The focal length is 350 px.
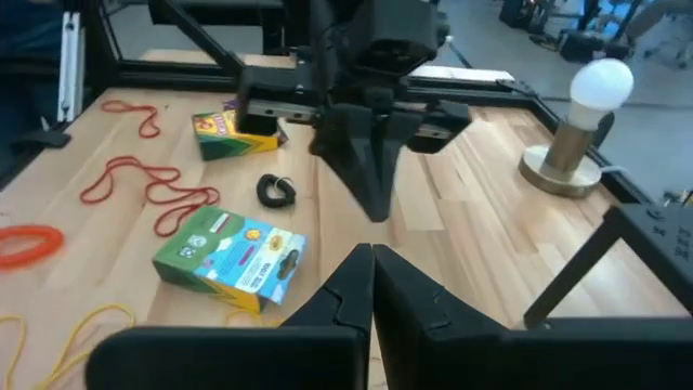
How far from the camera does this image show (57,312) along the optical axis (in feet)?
0.89

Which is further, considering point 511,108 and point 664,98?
point 664,98

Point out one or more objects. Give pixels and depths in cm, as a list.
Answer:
- box (231, 258): 29.3 cm

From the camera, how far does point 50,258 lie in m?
0.31

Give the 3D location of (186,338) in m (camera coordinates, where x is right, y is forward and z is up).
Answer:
(-0.015, 0.034, -0.014)

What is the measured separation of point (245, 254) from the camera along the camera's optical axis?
299mm

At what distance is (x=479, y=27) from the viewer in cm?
410.3

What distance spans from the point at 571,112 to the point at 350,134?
0.33 metres

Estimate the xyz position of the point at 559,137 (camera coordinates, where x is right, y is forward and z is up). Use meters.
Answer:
(0.274, 0.442, 0.076)

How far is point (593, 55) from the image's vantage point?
11.645 ft

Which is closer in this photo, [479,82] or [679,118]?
[479,82]

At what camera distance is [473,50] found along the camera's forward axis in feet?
11.12

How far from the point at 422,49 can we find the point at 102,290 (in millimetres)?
312

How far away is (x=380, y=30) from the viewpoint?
21.2 cm

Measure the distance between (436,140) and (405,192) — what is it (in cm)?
12.1

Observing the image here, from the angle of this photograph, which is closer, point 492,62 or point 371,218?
point 371,218

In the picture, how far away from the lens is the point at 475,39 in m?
3.69

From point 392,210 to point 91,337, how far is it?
0.29 m
